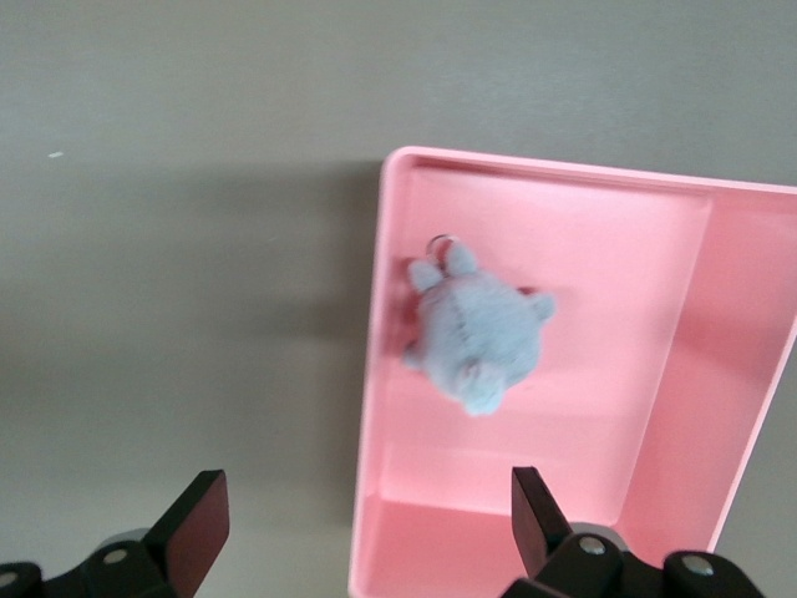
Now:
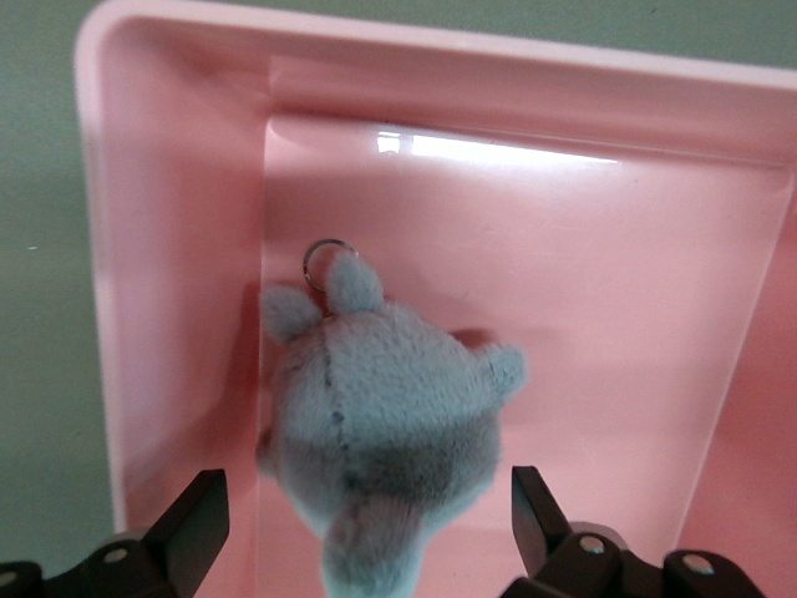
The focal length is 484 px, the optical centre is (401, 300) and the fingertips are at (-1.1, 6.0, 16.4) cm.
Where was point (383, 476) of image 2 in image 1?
[484, 352]
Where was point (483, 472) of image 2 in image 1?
[532, 358]
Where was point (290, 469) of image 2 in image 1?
[434, 352]
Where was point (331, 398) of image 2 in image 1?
[457, 315]
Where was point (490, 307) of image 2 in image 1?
[534, 273]
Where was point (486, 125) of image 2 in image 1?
[534, 173]
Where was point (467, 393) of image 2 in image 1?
[524, 315]
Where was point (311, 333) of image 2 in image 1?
[440, 285]
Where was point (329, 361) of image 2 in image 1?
[453, 298]
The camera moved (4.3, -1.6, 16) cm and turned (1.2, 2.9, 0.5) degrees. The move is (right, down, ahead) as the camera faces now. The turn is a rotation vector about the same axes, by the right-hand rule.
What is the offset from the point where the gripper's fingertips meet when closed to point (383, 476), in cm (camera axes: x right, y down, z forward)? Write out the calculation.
Same point in image 1: (484, 352)
Lens distortion: small
With the camera's turn undone = (484, 352) rotated by (-1.2, -2.9, -0.5) degrees = (460, 361)
Parallax in y = 361 - 476 = -115 px
Pixels from centre = 361 - 300 = 61 px
Depth = (focal length × move down - pixels from centre × move ahead) / parallax = (484 × (-1.6) - 61 × 16) / (-115) = (-774.4 - 976) / (-115) = -1750.4 / (-115) = 15.2 cm
Right of the camera = (x - centre x) × depth / focal length = (383 - 401) × 15.2 / 484 = -0.6 cm
Down from the camera = (y - centre y) × depth / focal length = (476 - 300) × 15.2 / 484 = 5.5 cm
Offset = (right, down, depth) - fingertips = (-0.6, 5.5, 15.2) - (-1.1, 6.0, 16.4) = (0.5, -0.5, -1.2) cm
Between the fingers? yes
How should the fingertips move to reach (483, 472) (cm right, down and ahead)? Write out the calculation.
Same point in image 1: (532, 358)
Lens distortion: small
With the camera's turn undone = (532, 358) rotated by (-1.2, -2.9, -0.5) degrees = (507, 367)
Parallax in y = 367 - 472 = -105 px
Pixels from centre = 367 - 300 = 67 px
Depth = (focal length × move down - pixels from centre × move ahead) / parallax = (484 × (-1.6) - 67 × 16) / (-105) = (-774.4 - 1072) / (-105) = -1846.4 / (-105) = 17.6 cm
Right of the camera = (x - centre x) × depth / focal length = (483 - 401) × 17.6 / 484 = 3.0 cm
Down from the camera = (y - centre y) × depth / focal length = (472 - 300) × 17.6 / 484 = 6.3 cm
Offset = (right, down, depth) - fingertips = (3.0, 6.3, 17.6) - (-1.1, 6.0, 16.4) = (4.1, 0.3, 1.2) cm
Between the fingers? maybe
